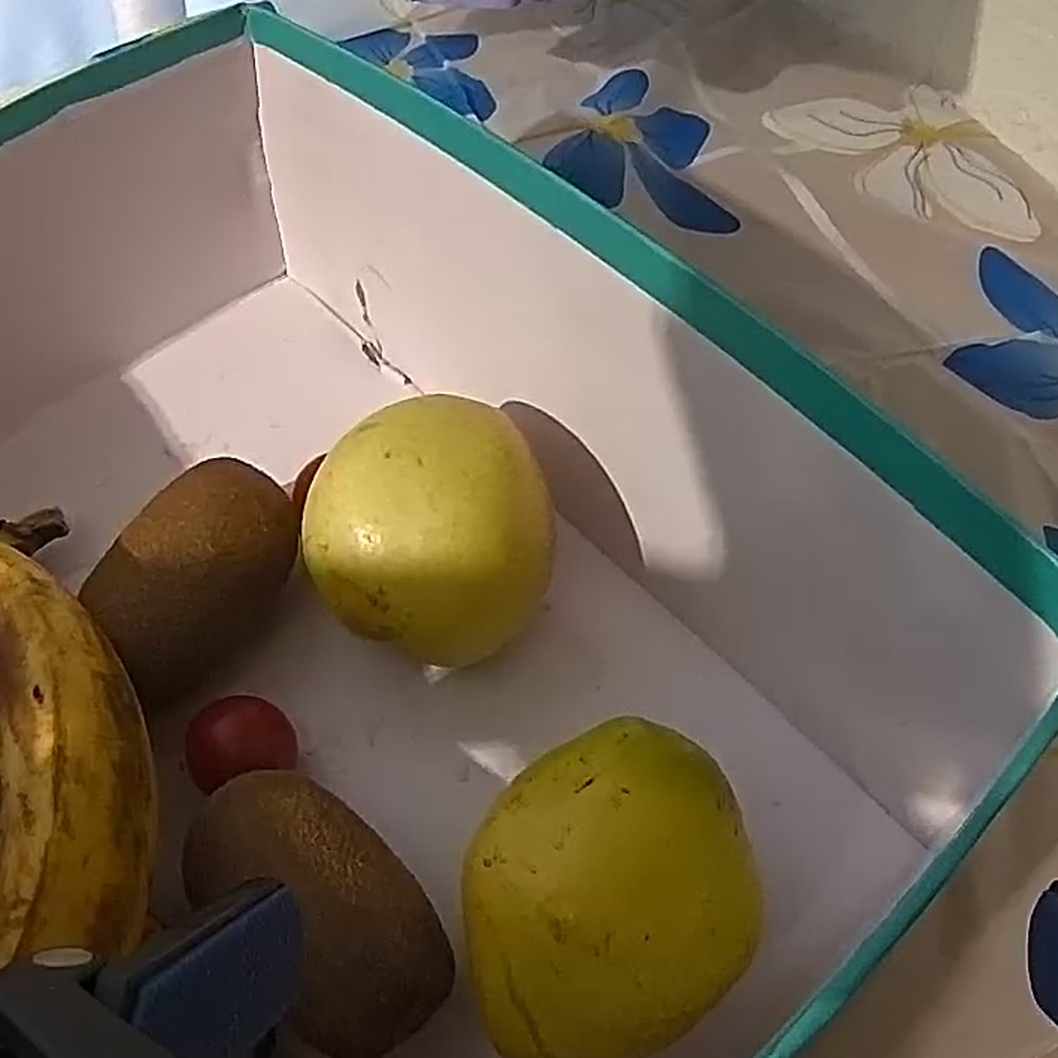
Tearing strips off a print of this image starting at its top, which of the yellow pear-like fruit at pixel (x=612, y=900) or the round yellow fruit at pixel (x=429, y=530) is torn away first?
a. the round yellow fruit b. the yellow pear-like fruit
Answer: a. the round yellow fruit
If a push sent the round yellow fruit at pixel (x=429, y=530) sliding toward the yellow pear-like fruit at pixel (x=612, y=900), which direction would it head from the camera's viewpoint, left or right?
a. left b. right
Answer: b. right
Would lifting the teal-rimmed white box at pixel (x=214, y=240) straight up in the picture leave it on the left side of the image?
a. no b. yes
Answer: b. yes
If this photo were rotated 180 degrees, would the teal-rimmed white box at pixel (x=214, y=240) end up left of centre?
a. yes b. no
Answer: b. no
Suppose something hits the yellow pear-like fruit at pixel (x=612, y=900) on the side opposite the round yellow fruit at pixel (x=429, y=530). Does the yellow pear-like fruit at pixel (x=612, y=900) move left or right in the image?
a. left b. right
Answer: a. left
